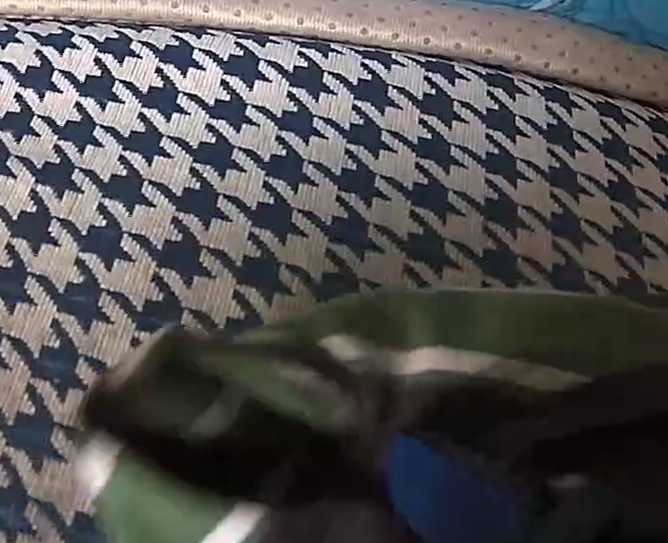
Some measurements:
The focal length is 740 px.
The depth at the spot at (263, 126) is 25 centimetres.
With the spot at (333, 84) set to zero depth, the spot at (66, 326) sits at -7 centimetres.
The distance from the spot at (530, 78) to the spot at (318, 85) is 9 centimetres.
